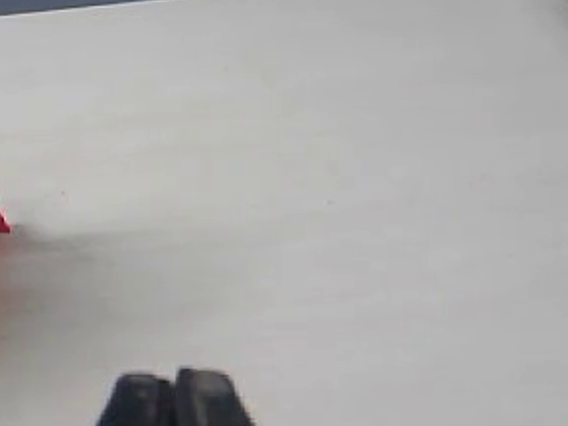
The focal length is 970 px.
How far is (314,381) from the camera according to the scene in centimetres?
38.3

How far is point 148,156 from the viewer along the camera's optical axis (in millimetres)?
520

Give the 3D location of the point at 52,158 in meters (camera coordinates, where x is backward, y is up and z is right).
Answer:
(-0.520, 0.030, -0.126)

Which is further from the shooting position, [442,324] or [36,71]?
[36,71]

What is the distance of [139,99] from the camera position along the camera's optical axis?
22.64 inches

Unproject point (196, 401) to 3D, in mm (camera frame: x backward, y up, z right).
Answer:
(-106, -21, -10)

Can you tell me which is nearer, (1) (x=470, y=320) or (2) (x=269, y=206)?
(1) (x=470, y=320)

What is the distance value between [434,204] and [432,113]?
9.3cm

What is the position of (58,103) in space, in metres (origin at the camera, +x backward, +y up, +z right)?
(-0.571, 0.066, -0.135)

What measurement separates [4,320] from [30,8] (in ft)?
2.11

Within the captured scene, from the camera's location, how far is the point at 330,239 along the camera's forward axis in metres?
0.46

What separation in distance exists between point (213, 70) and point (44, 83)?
0.11 m

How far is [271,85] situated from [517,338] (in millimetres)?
244

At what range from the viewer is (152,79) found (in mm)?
597

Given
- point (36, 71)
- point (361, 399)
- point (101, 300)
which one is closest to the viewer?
point (361, 399)

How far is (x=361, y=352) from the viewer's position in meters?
0.40

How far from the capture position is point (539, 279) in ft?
1.44

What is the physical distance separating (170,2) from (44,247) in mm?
298

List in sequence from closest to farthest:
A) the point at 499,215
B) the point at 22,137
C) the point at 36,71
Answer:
1. the point at 499,215
2. the point at 22,137
3. the point at 36,71

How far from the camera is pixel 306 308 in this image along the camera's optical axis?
41.8cm

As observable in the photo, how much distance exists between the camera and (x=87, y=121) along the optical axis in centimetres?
55.3

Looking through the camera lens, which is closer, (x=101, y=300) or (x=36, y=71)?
(x=101, y=300)

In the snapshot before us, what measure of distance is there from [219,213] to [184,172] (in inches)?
1.68
